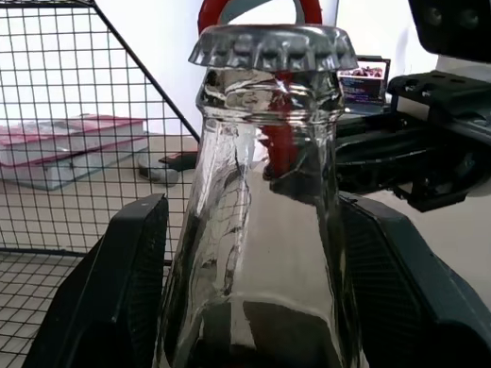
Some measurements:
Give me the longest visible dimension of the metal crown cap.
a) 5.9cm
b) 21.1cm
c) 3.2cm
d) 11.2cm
c)
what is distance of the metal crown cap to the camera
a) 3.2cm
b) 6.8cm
b)
